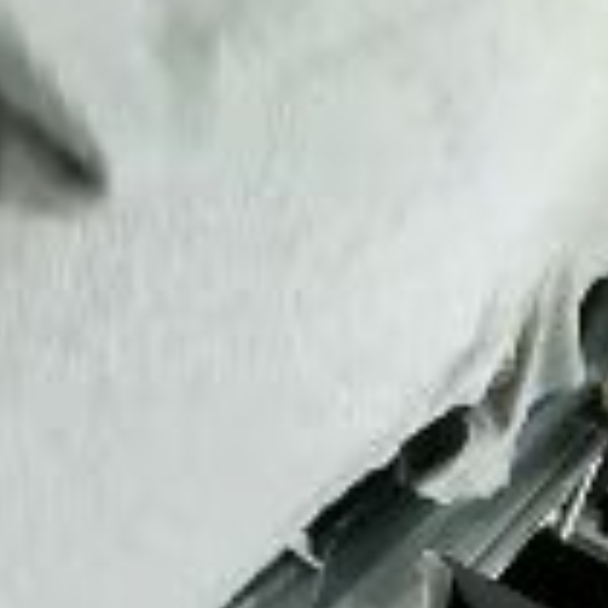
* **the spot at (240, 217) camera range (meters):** 0.361
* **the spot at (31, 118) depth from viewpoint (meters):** 0.264
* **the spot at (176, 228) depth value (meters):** 0.334
